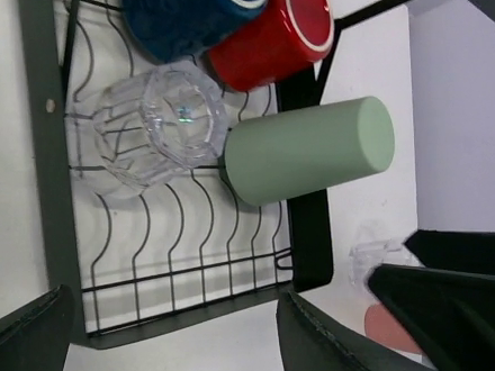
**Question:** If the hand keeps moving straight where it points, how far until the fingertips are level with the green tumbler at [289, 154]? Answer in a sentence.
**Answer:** The along-axis distance from the fingertips to the green tumbler at [289, 154] works out to 21.6 cm.

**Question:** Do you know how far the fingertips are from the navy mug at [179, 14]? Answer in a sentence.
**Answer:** From the end effector fingertips to the navy mug at [179, 14] it is 25.7 cm.

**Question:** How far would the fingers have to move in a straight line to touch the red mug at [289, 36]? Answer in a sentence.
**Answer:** The separation between the fingertips and the red mug at [289, 36] measures 29.2 cm.

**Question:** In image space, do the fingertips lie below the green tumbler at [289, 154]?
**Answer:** Yes.

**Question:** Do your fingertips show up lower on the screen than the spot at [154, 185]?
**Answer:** Yes.

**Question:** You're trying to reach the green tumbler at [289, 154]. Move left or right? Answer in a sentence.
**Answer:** To center on the green tumbler at [289, 154], the arm must translate right.

